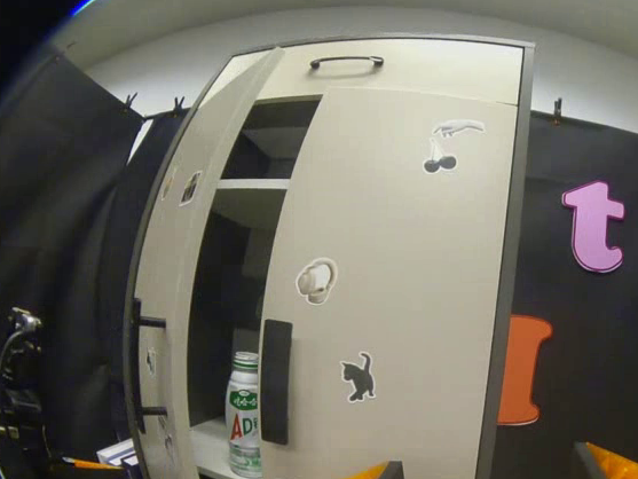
Along the camera's viewing axis, pixel (253, 281) is 84.7cm out.
Pixel (305, 236) appears at a camera distance of 47.8cm.
By my estimate, pixel (360, 326) is 42.3cm from the camera.
The camera sees pixel (564, 81) at a depth of 160.9cm.
The distance from the camera to pixel (228, 269) is 81.5cm.
A straight line from pixel (253, 281) to pixel (344, 220) would be 44.1cm long.
